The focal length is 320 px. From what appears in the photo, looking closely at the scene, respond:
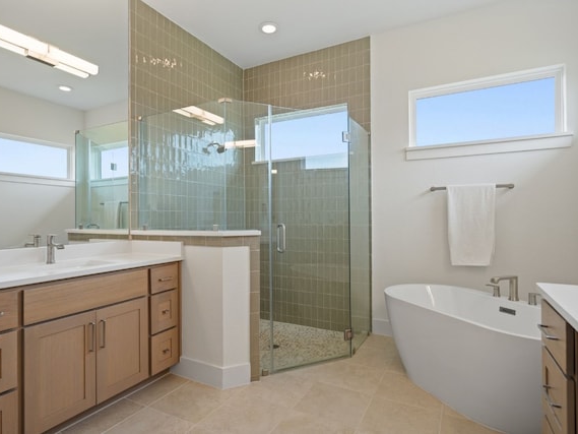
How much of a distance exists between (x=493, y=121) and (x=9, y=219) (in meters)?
3.51

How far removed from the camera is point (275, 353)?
8.02 ft

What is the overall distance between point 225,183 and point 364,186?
1.28 metres

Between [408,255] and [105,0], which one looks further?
[408,255]

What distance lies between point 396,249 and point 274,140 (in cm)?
149

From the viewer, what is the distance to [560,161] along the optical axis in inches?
97.6

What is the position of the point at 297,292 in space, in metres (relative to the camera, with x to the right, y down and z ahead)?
(0.07, 0.66, 2.86)

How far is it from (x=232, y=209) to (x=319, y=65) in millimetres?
1819

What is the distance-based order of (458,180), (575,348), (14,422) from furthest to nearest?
(458,180), (14,422), (575,348)

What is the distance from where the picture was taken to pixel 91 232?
2.33m

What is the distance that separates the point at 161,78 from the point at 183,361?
2.27 metres

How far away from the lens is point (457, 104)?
113 inches

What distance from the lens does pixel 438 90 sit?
2.91 m

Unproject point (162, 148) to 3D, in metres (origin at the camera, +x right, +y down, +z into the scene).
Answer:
(-1.06, -0.57, 2.66)

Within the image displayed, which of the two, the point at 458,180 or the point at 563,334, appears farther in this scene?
the point at 458,180

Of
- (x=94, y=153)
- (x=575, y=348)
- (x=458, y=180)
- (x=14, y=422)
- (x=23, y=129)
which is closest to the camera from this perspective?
(x=575, y=348)

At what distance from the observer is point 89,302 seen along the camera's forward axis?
5.43ft

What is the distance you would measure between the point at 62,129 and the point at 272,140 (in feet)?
4.75

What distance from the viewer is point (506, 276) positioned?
239 cm

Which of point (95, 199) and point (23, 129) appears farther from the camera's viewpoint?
point (95, 199)

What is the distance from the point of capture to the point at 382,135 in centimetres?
307

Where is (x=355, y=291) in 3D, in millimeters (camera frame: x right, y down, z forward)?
(573, 646, 2845)

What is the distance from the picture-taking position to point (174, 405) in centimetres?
188
